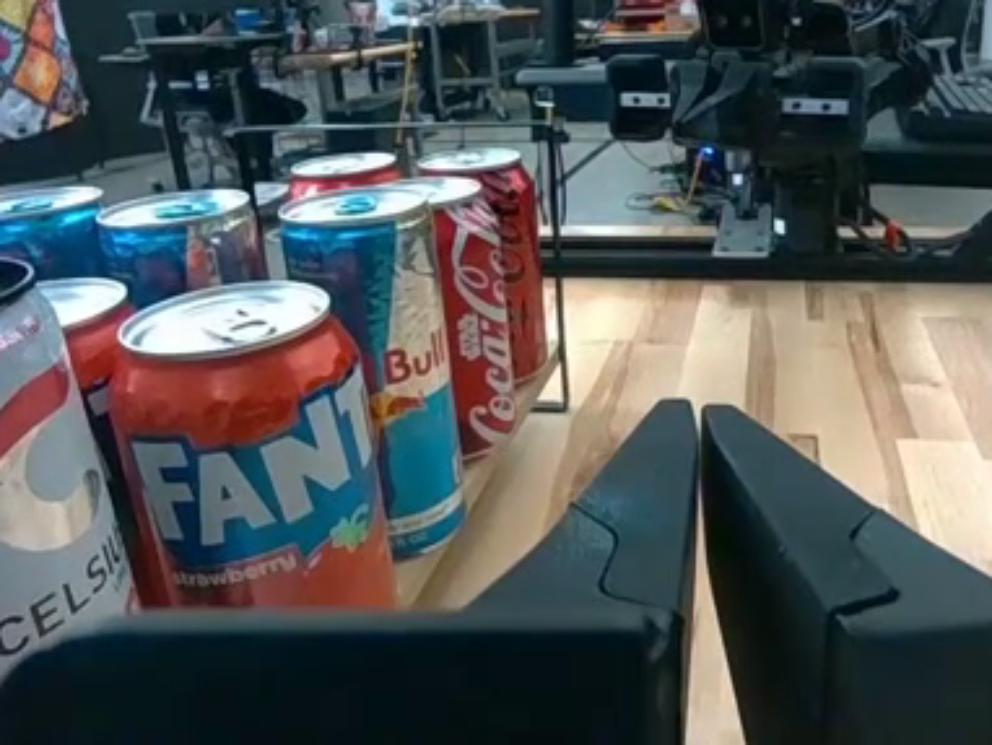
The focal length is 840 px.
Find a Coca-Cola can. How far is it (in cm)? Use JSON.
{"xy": [466, 221], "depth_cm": 35.9}
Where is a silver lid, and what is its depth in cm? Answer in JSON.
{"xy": [245, 317], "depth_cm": 23.0}
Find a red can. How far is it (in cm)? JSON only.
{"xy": [240, 416], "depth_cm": 20.9}
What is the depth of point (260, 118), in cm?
443.3
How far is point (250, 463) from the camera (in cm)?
21.1
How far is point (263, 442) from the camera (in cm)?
21.2
